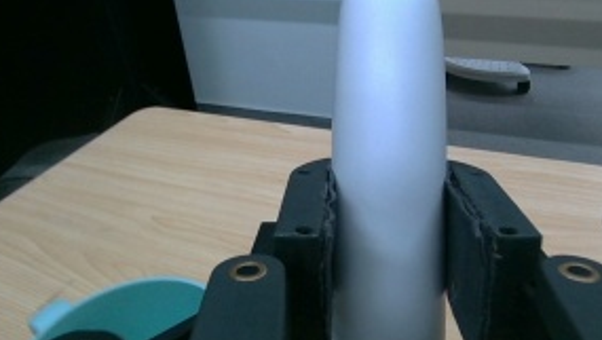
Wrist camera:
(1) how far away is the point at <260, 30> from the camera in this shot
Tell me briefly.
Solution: In camera coordinates, the point at <260, 30> has a depth of 57.8 in.
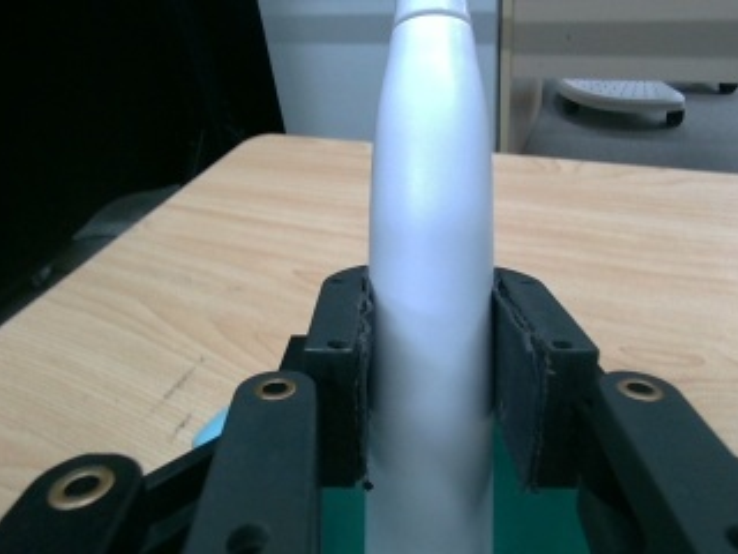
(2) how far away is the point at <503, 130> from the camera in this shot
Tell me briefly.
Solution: In camera coordinates, the point at <503, 130> has a depth of 53.8 in.
